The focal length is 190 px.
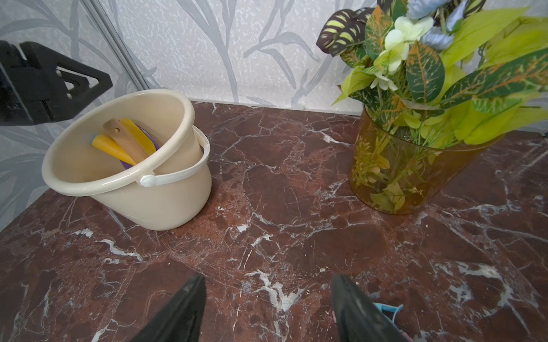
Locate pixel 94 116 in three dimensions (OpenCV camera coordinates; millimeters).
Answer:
(-307, -92, 342)

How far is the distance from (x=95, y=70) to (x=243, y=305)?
36.0 centimetres

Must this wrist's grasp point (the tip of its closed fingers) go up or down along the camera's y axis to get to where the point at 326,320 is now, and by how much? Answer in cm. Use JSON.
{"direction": "down", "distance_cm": 14.5}

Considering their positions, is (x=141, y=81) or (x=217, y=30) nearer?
(x=217, y=30)

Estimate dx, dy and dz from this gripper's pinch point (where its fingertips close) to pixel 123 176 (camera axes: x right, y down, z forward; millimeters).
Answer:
(-176, -46, 139)

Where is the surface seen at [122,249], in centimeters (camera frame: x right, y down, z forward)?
(-28.3, 14.1, 37.5)

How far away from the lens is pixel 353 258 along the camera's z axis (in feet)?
1.041

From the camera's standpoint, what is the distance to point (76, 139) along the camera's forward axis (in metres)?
0.319

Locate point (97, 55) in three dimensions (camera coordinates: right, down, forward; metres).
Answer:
(-0.542, -0.349, 0.613)

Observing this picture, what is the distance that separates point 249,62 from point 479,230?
2.019 feet

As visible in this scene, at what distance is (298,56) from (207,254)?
495 millimetres

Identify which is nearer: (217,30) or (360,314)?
(360,314)

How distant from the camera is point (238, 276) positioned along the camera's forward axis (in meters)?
0.321

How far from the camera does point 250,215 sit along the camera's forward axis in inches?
15.19

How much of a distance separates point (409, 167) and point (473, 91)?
9.7 centimetres

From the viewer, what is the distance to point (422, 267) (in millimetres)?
297

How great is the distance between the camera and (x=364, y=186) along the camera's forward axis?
349mm

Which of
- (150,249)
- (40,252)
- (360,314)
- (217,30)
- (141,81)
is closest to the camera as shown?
(360,314)

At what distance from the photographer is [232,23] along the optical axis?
0.505 m

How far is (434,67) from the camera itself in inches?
8.78

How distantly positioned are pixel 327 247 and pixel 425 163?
0.608ft

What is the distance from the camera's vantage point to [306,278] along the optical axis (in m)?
0.308

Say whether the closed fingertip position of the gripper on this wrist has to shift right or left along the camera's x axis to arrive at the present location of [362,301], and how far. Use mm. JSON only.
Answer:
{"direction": "right", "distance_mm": 35}

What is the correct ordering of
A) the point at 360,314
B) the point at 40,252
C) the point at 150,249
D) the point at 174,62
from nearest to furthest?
the point at 360,314 < the point at 150,249 < the point at 40,252 < the point at 174,62

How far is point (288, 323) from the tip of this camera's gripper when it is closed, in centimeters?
23.8

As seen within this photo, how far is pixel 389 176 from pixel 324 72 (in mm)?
344

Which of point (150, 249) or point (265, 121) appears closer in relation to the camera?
point (150, 249)
